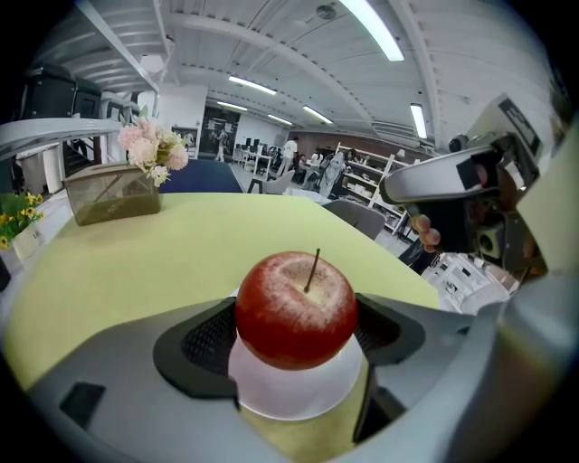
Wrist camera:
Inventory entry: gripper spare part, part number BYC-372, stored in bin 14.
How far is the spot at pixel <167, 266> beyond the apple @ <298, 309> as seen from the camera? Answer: 8.9cm.
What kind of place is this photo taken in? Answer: It is a large indoor workspace with tables, shelves and long ceiling lights.
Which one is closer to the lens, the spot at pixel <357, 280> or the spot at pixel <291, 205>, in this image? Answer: The spot at pixel <357, 280>, I think.
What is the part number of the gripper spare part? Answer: The part number is BYC-372.
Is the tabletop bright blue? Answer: No, it's yellow-green.
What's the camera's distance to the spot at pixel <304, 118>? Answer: 468.0cm, roughly.
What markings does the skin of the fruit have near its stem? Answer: Pale speckles and streaks
